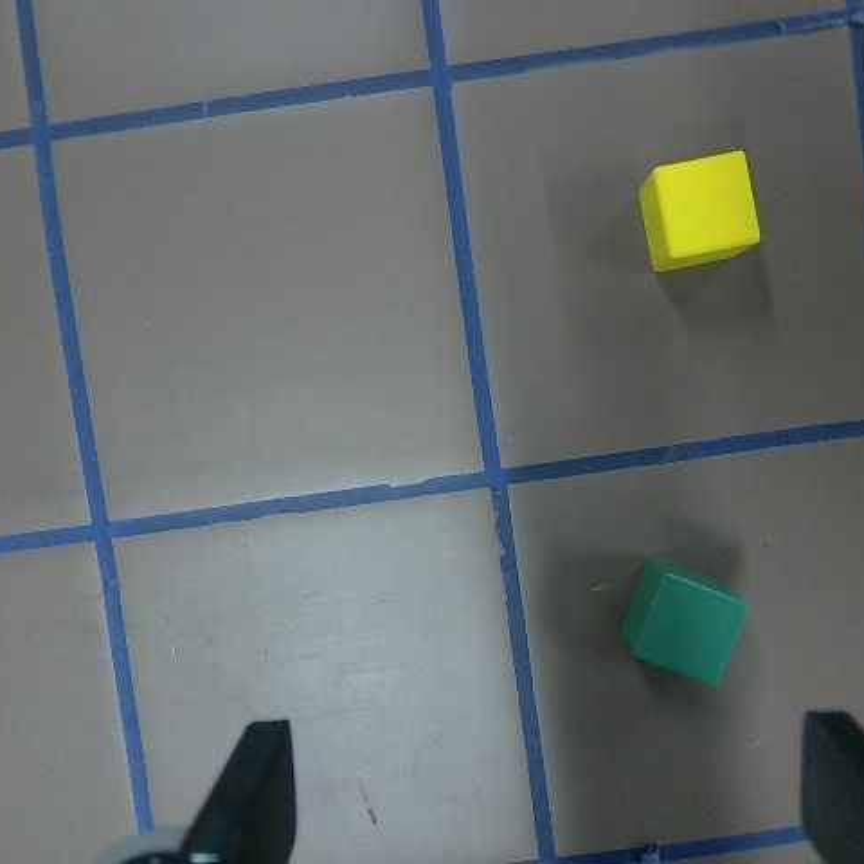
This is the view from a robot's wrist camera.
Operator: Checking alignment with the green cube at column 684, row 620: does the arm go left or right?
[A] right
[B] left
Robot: A
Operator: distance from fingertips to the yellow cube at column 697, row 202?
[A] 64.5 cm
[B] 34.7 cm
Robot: B
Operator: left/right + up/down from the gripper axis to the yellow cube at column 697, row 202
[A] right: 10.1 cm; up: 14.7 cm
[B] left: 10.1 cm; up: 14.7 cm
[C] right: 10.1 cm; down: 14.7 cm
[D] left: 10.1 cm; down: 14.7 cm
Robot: A
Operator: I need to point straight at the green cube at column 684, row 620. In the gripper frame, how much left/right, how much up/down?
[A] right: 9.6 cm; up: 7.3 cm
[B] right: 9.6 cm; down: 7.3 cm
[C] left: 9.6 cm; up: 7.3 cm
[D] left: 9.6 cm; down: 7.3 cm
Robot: B
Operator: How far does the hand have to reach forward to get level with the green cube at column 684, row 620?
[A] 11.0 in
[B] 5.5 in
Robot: A
